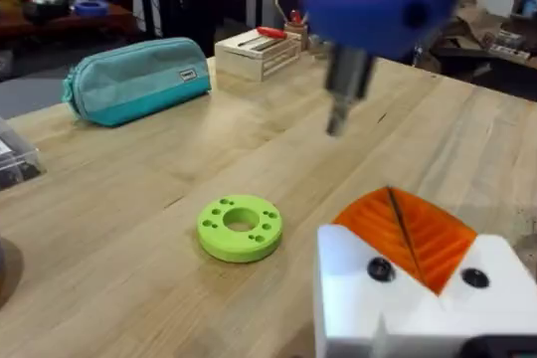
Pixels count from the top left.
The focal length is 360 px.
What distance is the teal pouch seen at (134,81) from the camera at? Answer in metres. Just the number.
0.533
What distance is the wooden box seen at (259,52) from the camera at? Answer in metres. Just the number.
0.683
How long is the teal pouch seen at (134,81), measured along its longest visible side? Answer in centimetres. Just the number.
22.1
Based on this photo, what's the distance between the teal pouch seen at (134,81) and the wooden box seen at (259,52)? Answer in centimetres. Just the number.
24.3
